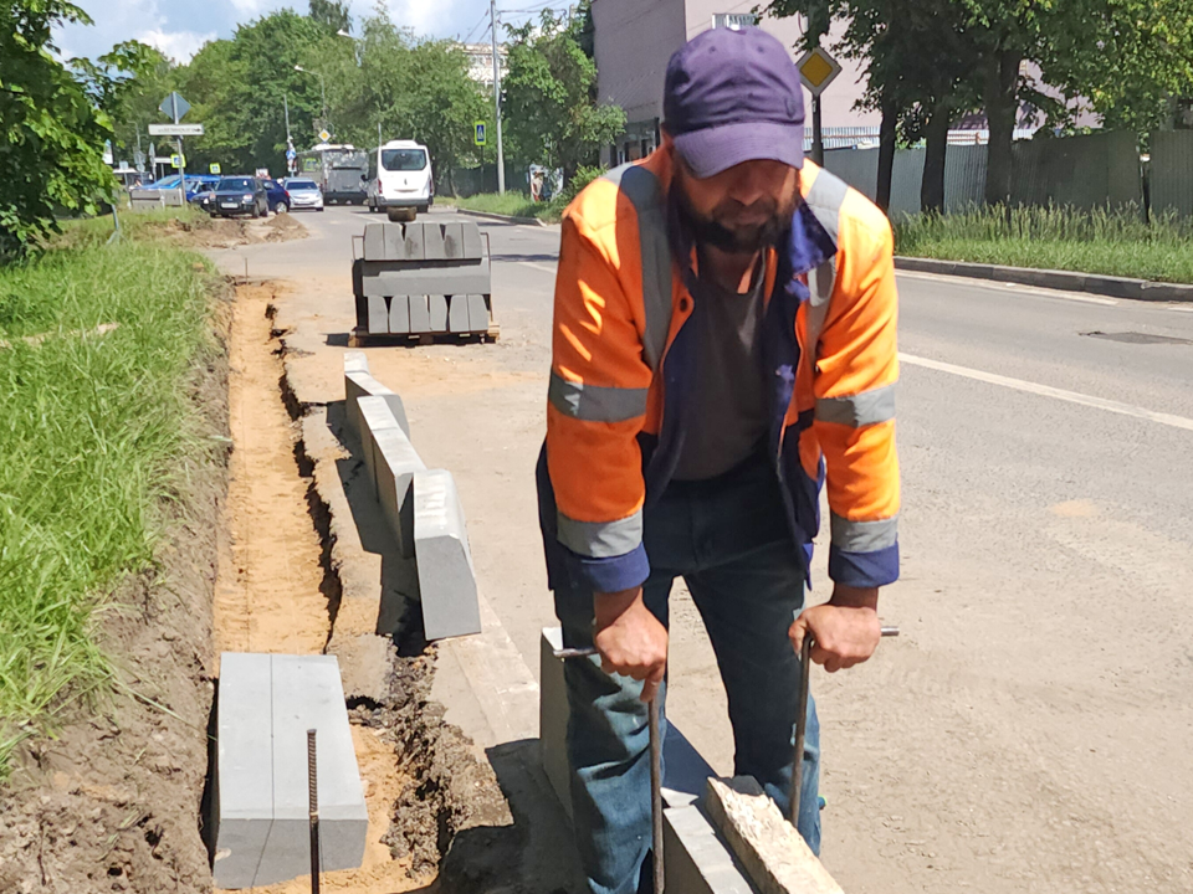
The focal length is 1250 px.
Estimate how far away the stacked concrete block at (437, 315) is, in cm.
1175.0
